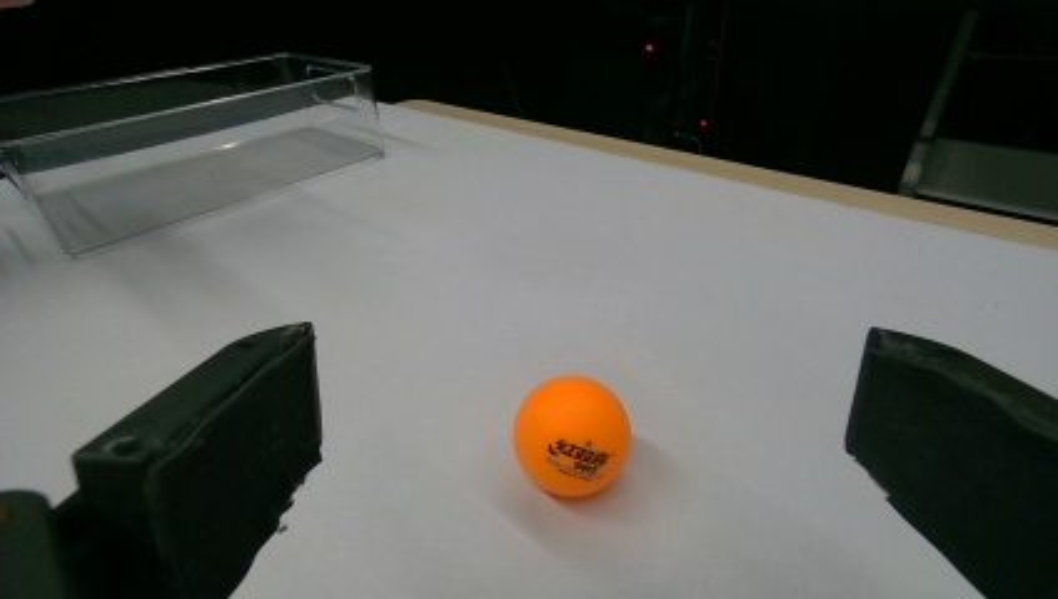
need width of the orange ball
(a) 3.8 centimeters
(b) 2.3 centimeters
(a)

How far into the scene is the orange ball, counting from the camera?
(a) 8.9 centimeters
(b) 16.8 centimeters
(b)

